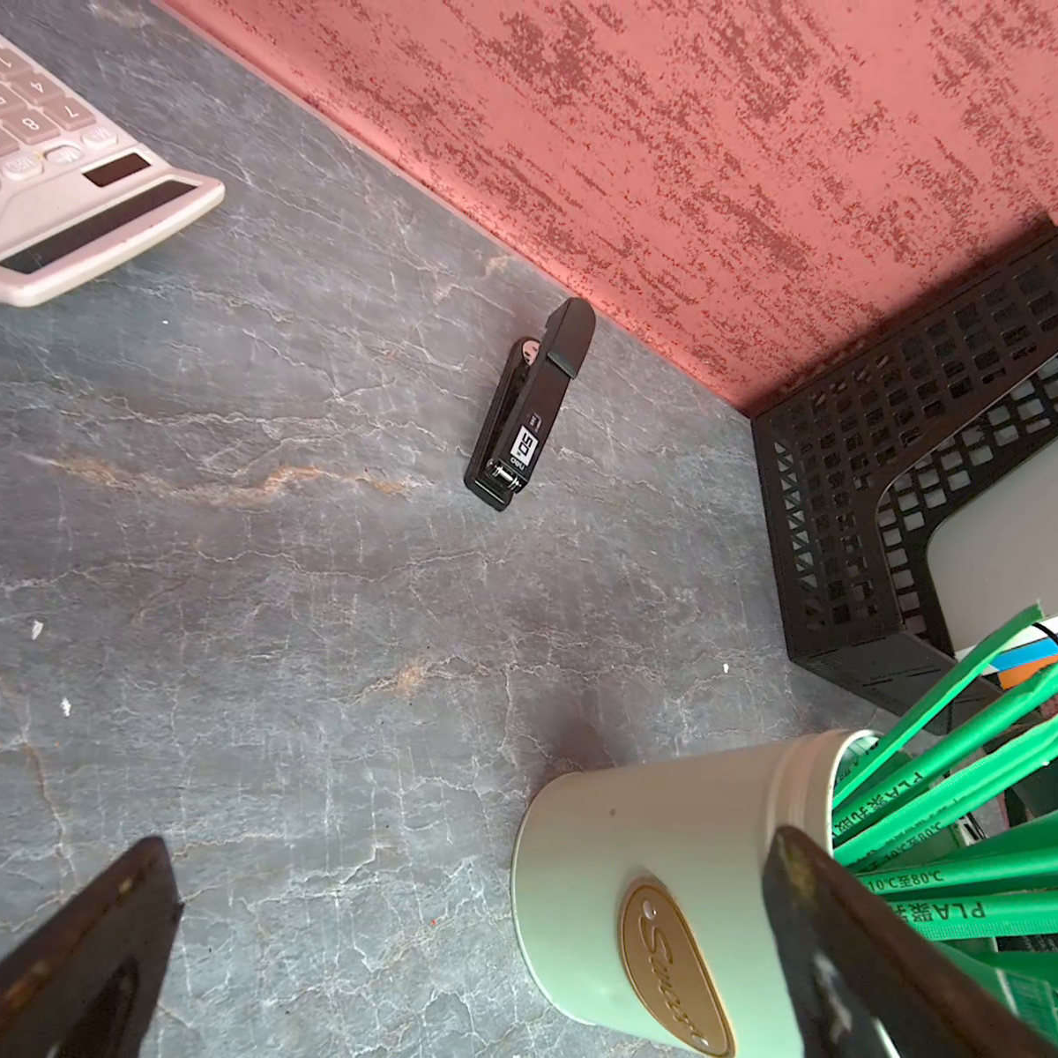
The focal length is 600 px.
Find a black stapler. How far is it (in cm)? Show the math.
Position in the image: (542, 365)
Opposite edges: (481, 498), (573, 298)
Size in pixels = √((573 - 481)² + (498 - 298)²) = 220 px
Physical size ≈ 14.6 cm
Distance = focal length × physical size / size in pixels = 600 × 14.6 / 220 = 39.8 cm
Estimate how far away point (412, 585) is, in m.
0.318
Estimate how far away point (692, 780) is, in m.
0.241
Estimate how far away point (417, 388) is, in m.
0.374
